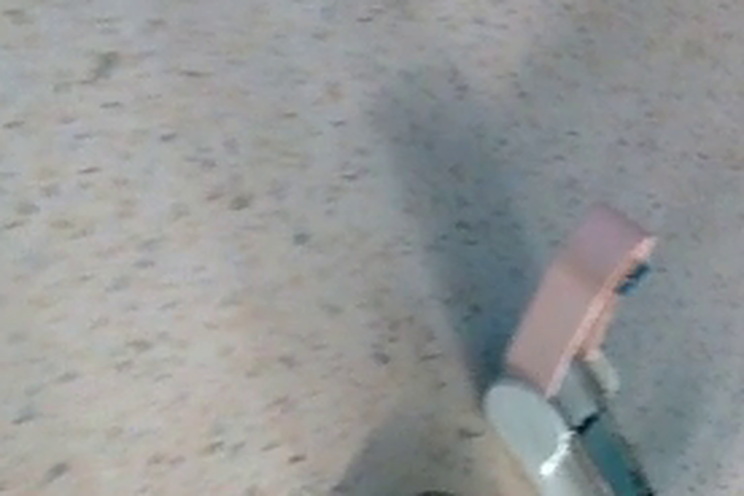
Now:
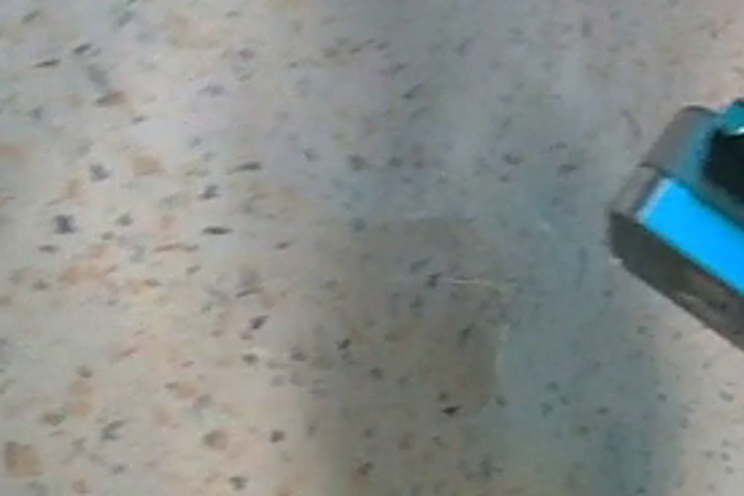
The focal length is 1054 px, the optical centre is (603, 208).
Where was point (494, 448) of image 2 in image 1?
[683, 296]
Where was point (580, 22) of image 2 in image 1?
out of view
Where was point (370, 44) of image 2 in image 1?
[631, 88]
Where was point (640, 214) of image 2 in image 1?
moved
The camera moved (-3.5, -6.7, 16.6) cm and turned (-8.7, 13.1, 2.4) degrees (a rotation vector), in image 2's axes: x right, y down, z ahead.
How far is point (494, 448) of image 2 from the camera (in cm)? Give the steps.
In image 1: (683, 296)
Lens distortion: small
Without the rotation = (683, 296) rotated by (8.7, -13.1, -2.4) degrees = (441, 137)
Shift in y = 137 − 448 = -311 px
Pixels from centre = 137 − 208 = -71 px
Depth = (focal length × move down − pixels from centre × move ahead) / shift = (1054 × (-6.7) − (-71) × 16.6) / (-311) = (-7061.8 − (-1178.6)) / (-311) = -5883.2 / (-311) = 18.9 cm
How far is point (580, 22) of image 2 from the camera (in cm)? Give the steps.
In image 1: out of view, so can't triangulate
Depth by eye ≈ 24.0 cm
